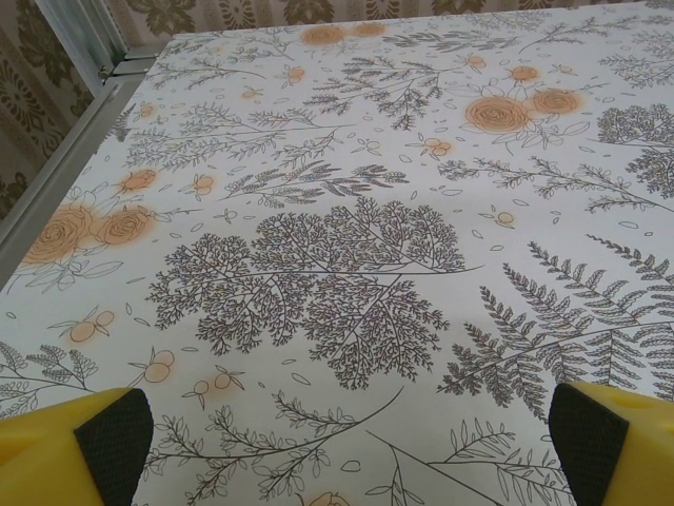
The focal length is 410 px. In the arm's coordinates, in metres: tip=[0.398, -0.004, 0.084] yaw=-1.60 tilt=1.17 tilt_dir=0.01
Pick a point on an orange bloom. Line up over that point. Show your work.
Orange bloom: at (66, 229)
Where the gripper would land: (363, 475)
Error right in the image ≈ -0.169 m
Error up in the image ≈ 0.132 m
Image right, in the arm's axes = (cos(yaw), sin(yaw)) = (cos(-1.60), sin(-1.60)) = (-0.029, -1.000)
Image up, in the arm's axes = (-sin(yaw), cos(yaw)) = (1.000, -0.029)
Move = error right × image right + error up × image up = -0.169 × (-0.029, -1.000) + 0.132 × (1.000, -0.029) = (0.137, 0.165) m
Goal = tip + move = (0.398, -0.004) + (0.137, 0.165) = (0.535, 0.161) m
Distance to move = √(0.137² + 0.165²) = 0.214 m
Lined up before moving (within 0.02 m)? 0.214 ≥ 0.02, so no
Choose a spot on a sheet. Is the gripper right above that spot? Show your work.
Sheet: at (348, 241)
Where the gripper would land: (363, 475)
Error right in the image ≈ -0.003 m
Error up in the image ≈ 0.109 m
Image right, in the arm's axes = (cos(yaw), sin(yaw)) = (cos(-1.60), sin(-1.60)) = (-0.029, -1.000)
Image up, in the arm's axes = (-sin(yaw), cos(yaw)) = (1.000, -0.029)
Move = error right × image right + error up × image up = -0.003 × (-0.029, -1.000) + 0.109 × (1.000, -0.029) = (0.109, 0.000) m
Goal = tip + move = (0.398, -0.004) + (0.109, 0.000) = (0.507, -0.004) m
Distance to move = √(0.109² + 0.000²) = 0.109 m
Lined up (within 0.02 m)? 0.109 ≥ 0.02, so no
